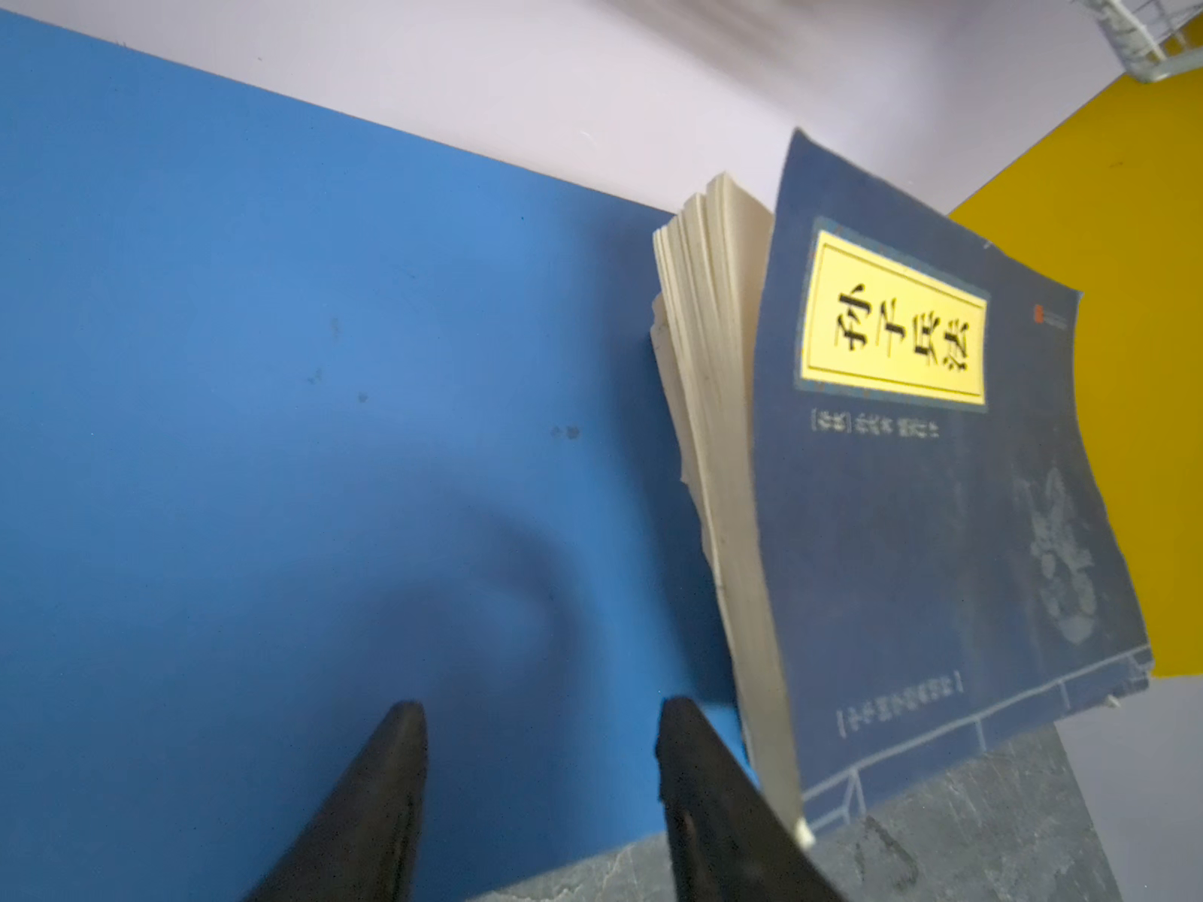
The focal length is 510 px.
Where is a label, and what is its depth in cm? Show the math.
Location: (892, 330)
Edges: (889, 393), (908, 266)
Span in the image = √((908 - 889)² + (393 - 266)²) = 128 px
True span ≈ 3.4 cm
Distance = focal length × true span / span in the image = 510 × 3.4 / 128 = 13.5 cm
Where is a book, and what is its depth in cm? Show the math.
Location: (927, 596)
Edges: (825, 149), (968, 757)
Span in the image = √((968 - 825)² + (757 - 149)²) = 625 px
True span ≈ 14.4 cm
Distance = focal length × true span / span in the image = 510 × 14.4 / 625 = 11.8 cm
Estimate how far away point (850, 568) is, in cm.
11.8
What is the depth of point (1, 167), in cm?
12.1
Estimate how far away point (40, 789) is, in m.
0.080
